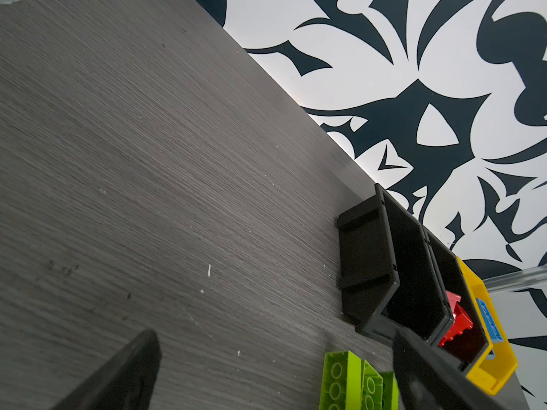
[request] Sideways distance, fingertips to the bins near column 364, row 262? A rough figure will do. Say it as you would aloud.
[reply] Right by twelve centimetres
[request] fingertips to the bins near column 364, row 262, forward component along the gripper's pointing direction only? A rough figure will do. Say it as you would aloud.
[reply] Eighteen centimetres
